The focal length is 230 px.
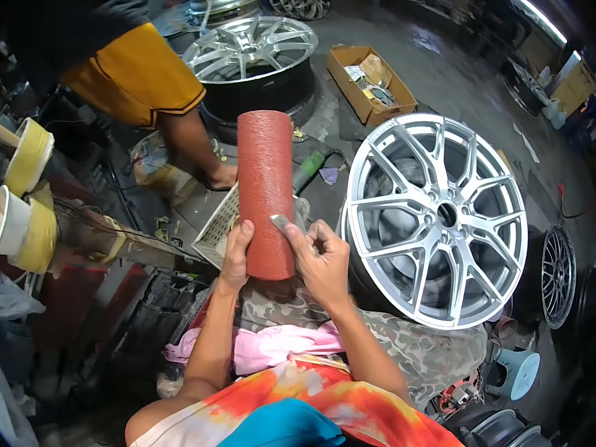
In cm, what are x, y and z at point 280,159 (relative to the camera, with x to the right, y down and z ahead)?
(-2.4, -9.1, 31.9)

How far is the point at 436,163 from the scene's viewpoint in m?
0.54

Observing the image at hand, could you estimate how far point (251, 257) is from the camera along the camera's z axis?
0.34m

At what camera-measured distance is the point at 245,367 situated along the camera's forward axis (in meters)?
0.38

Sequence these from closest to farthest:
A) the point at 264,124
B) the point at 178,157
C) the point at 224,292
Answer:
the point at 264,124 → the point at 224,292 → the point at 178,157

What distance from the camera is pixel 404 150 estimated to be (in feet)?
2.41

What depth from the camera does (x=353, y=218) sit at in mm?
498

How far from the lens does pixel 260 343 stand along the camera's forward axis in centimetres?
36.4

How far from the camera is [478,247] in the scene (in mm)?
657

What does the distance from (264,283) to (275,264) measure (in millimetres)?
101

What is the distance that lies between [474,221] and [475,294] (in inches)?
7.87

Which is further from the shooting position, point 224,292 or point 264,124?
point 224,292

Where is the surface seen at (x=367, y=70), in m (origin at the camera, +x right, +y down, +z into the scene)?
(0.369, -0.802, 0.967)

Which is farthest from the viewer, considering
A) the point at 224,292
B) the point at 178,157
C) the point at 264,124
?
the point at 178,157

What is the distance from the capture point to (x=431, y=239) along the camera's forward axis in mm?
489

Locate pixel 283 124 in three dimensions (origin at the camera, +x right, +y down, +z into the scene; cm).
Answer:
(-2.0, -14.8, 31.9)

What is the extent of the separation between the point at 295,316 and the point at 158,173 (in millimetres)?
711

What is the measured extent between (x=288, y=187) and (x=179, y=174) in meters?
0.67

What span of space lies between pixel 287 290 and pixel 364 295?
0.40m

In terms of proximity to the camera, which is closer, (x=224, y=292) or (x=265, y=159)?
(x=265, y=159)

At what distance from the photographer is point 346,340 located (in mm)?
321

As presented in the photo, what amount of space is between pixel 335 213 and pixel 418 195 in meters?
0.39
